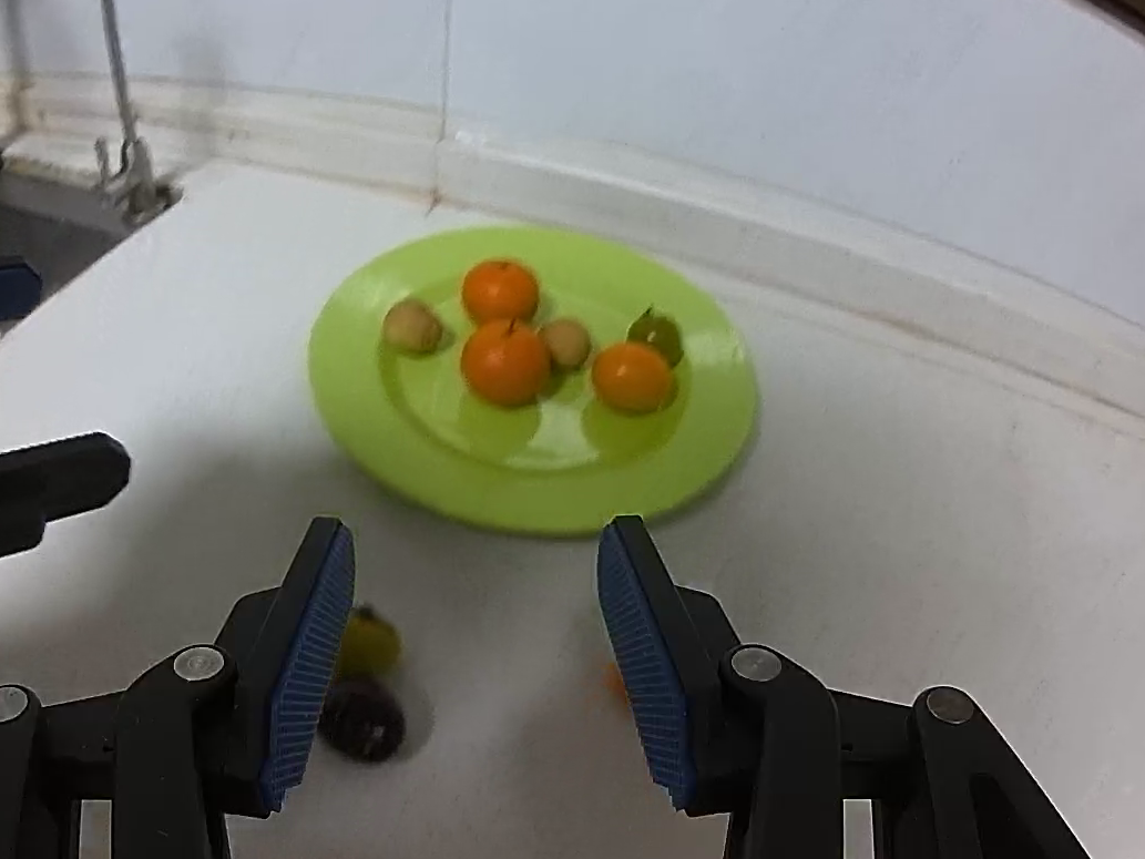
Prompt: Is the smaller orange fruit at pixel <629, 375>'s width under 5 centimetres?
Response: Yes.

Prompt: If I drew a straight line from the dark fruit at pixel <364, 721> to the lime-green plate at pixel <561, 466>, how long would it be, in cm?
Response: 14.4 centimetres.

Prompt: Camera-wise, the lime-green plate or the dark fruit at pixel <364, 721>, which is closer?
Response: The dark fruit.

